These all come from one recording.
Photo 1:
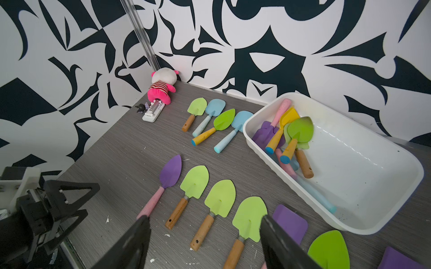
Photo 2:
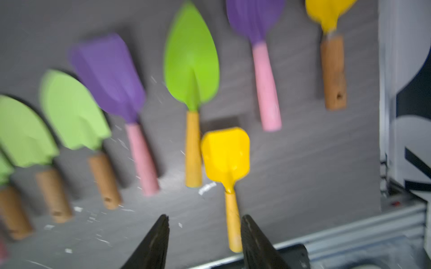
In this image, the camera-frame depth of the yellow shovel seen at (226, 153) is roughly 204 millimetres.
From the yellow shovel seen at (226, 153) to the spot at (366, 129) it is 207 millimetres.
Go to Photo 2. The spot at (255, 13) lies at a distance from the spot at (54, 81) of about 260 millimetres.
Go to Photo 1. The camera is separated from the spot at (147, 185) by 505 millimetres.
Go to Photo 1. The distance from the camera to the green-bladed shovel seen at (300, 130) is 472 millimetres.
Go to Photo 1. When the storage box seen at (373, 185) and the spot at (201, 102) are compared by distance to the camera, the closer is the storage box seen at (373, 185).
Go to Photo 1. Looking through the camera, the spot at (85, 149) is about 715 millimetres away.
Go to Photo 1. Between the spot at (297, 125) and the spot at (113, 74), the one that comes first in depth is the spot at (297, 125).
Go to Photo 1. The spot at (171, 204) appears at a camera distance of 454 millimetres.
